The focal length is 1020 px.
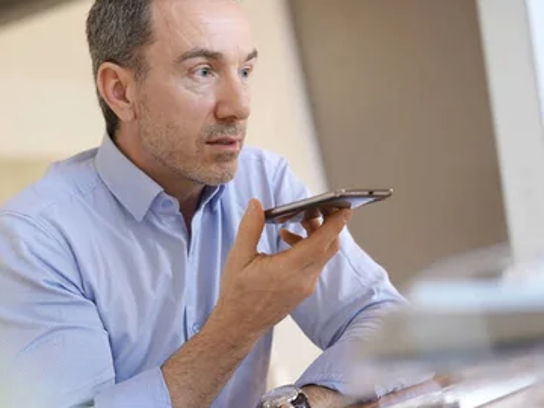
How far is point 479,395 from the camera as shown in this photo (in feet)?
3.27

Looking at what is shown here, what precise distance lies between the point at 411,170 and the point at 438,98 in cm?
21

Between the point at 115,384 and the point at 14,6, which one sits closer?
the point at 115,384

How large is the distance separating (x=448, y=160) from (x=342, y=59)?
1.50 feet

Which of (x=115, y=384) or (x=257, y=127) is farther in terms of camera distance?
(x=257, y=127)

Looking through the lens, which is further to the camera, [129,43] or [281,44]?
[281,44]

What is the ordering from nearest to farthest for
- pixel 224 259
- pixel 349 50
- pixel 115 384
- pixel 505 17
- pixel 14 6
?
pixel 115 384 → pixel 224 259 → pixel 505 17 → pixel 349 50 → pixel 14 6

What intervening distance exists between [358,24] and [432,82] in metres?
0.28

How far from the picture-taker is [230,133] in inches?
64.7

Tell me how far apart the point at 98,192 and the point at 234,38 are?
0.34 metres

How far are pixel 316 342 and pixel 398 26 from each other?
1.36 meters

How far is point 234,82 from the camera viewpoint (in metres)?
1.67

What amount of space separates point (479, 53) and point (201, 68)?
1.19 metres

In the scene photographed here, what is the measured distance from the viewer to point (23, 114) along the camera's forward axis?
292 inches

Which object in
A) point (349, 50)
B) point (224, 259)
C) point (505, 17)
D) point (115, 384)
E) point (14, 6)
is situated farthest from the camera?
point (14, 6)

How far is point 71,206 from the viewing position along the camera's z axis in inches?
59.1

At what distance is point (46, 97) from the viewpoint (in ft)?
24.2

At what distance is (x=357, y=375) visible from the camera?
0.72 metres

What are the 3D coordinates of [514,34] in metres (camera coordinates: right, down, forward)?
(0.58, -0.41, 2.48)

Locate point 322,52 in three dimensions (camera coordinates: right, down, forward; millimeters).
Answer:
(148, -445, 3032)

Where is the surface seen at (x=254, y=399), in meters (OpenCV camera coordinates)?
(-0.03, 0.31, 1.61)

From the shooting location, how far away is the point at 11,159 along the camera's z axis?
7.43 meters

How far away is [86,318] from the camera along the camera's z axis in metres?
1.36
